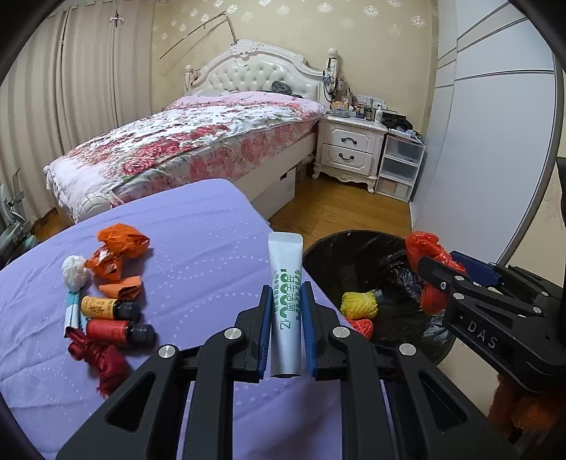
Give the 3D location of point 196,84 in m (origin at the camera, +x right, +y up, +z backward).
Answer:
(-1.109, 1.894, -2.011)

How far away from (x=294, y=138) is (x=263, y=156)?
0.363 m

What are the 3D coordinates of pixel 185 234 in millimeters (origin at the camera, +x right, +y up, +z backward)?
(-124, 4, -246)

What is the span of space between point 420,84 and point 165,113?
2.298 m

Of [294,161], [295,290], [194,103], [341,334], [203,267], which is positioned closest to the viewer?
[341,334]

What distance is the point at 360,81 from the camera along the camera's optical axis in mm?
1492

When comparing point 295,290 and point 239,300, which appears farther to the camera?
point 239,300

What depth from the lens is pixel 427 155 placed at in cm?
127.7

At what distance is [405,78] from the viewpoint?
50.97 inches

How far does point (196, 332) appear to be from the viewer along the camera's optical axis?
153mm

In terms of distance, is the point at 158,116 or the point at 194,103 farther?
the point at 194,103

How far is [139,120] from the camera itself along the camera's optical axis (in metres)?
1.404

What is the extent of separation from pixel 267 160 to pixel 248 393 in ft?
3.479

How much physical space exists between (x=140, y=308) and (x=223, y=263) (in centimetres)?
9.8

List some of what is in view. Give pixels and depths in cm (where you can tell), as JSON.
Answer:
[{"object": "nightstand", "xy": [350, 149], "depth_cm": 152.1}, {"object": "purple-covered table", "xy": [198, 248], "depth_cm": 22.8}, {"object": "red scrap", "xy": [363, 327]}, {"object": "white paper ball", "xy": [74, 272]}, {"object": "yellow net", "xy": [359, 304]}, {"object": "blue-white stick", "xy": [73, 311]}]

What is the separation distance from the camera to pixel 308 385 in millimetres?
126

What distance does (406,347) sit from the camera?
65mm

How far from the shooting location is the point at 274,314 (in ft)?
0.352
